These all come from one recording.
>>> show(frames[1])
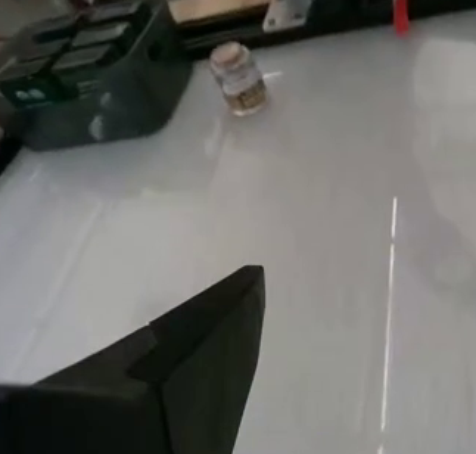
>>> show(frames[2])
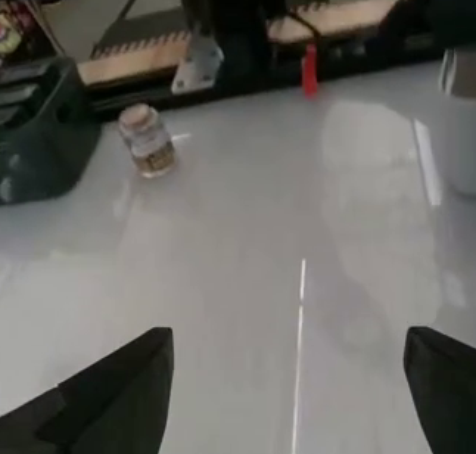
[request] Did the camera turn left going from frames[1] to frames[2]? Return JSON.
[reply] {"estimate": "no"}
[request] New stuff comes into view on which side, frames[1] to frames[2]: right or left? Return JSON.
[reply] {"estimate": "right"}
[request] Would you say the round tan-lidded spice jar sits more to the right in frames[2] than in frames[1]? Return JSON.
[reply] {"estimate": "no"}
